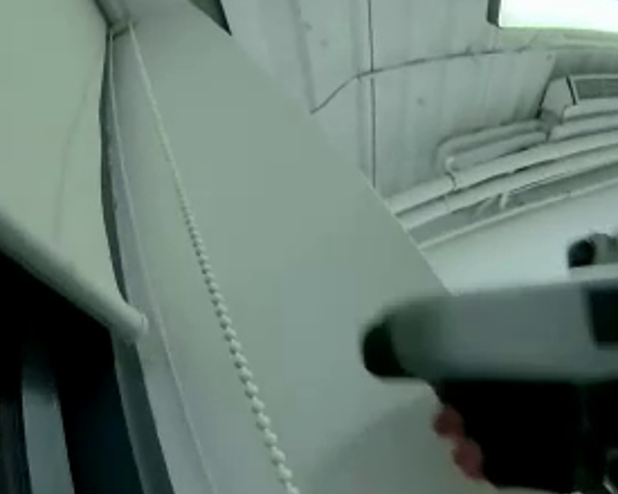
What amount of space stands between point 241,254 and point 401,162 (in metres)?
2.23

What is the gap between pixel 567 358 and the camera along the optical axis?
0.08 metres

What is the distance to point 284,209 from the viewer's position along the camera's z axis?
32.7cm

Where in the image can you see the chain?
(230, 331)

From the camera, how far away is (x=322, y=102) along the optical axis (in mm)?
1853

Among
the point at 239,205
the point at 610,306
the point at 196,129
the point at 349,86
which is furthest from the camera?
the point at 349,86

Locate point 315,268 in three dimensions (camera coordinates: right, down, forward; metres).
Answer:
(0.005, 0.017, 0.277)

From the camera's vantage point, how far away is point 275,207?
33.2cm

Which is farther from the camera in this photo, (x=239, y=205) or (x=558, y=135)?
(x=558, y=135)

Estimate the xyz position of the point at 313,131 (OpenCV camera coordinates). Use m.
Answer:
(0.005, -0.131, 0.403)

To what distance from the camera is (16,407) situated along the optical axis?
14.2 centimetres

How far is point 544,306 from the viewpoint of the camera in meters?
0.08

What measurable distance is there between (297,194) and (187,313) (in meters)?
0.15

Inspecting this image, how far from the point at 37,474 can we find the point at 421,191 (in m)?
2.02

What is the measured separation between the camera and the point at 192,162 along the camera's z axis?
41.2 centimetres

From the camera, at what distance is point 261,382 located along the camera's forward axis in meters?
0.22

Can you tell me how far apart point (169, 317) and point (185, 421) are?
91 millimetres

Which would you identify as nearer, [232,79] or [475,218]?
[232,79]
